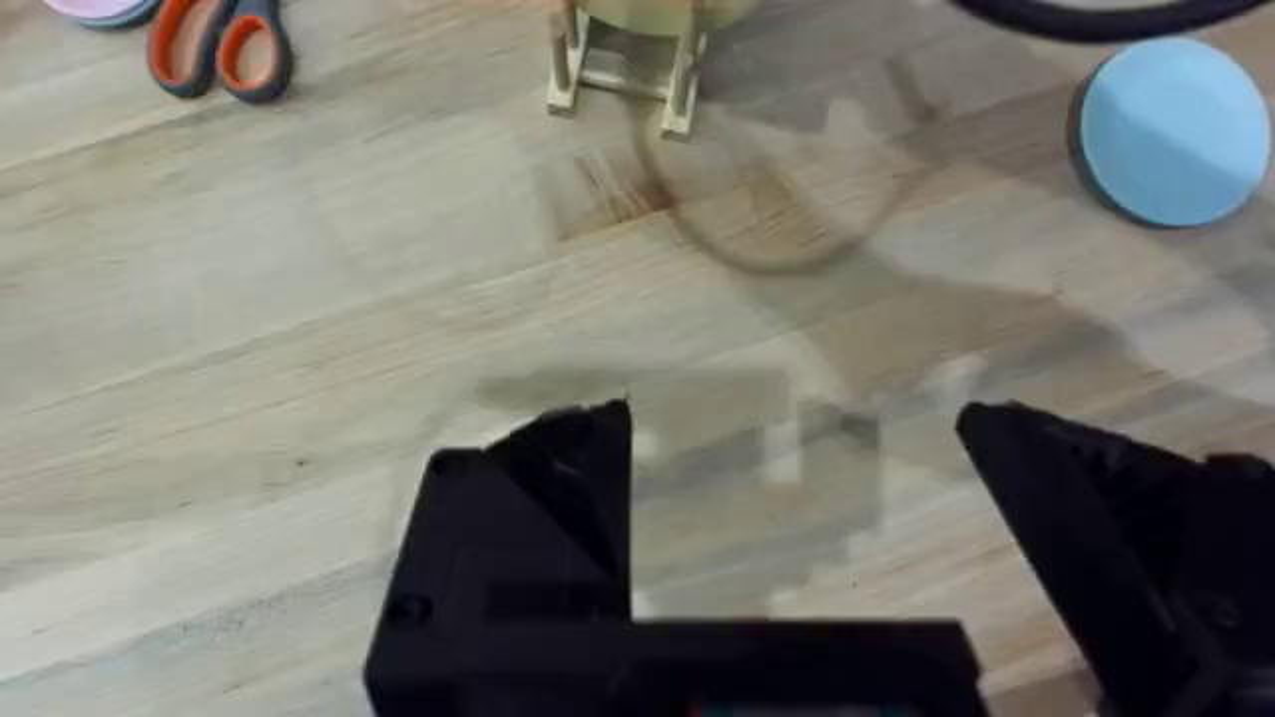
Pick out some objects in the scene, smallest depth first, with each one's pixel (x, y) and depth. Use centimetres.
orange and gray scissors: [244, 44], 41.8 cm
small wooden stand: [586, 50], 42.8 cm
light blue round lid: [1174, 132], 43.2 cm

